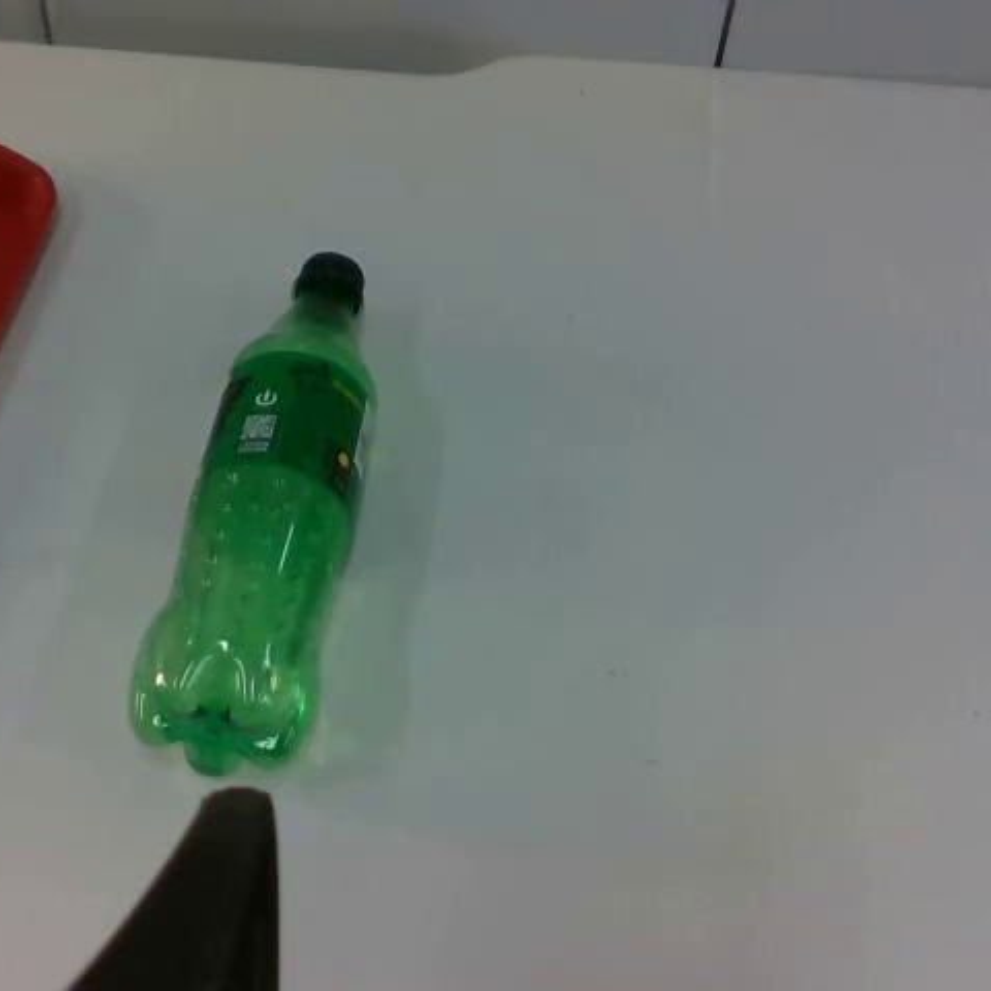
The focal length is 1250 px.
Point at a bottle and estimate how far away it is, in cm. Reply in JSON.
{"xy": [224, 686], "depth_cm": 40.9}
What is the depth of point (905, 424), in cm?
54.1
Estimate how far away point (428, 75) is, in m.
0.756
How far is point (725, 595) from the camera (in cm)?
48.3
